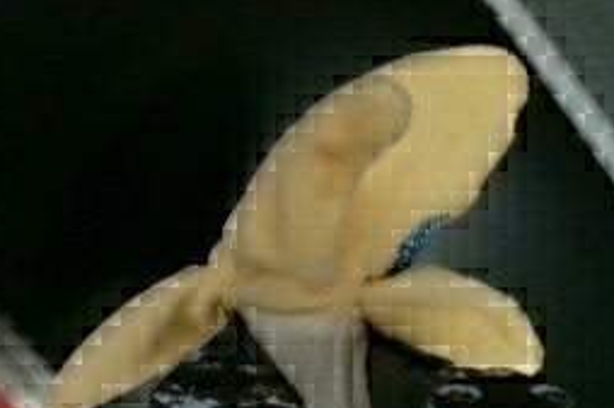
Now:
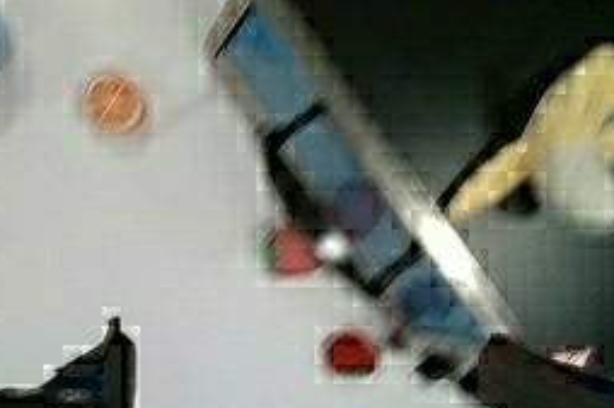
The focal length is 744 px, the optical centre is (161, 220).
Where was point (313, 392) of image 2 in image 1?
out of view
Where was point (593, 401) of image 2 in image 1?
on the gripper
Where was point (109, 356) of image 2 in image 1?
on the gripper
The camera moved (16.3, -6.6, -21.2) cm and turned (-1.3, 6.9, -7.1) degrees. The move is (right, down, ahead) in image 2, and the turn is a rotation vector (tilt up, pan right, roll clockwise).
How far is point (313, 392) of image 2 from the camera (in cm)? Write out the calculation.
Same point in image 1: out of view, so can't triangulate
Estimated depth ≈ 64.6 cm
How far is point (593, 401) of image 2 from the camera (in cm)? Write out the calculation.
Same point in image 1: it moves with the camera, so can't triangulate
Estimated depth ≈ 13.0 cm
